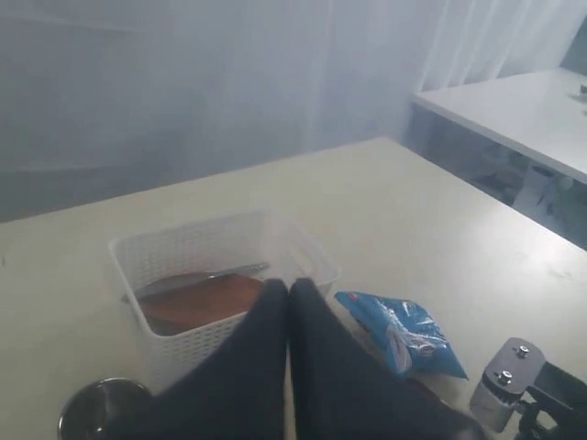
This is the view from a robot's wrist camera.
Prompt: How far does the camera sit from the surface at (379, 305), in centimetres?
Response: about 47.1 centimetres

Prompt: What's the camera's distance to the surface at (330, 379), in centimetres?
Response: about 6.9 centimetres

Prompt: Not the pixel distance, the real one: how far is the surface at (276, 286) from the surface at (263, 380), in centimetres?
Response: about 4.7 centimetres

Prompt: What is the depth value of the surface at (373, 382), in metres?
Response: about 0.069 metres

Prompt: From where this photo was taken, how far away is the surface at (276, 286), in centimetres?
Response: about 11.6 centimetres

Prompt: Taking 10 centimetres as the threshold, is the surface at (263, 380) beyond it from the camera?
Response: no

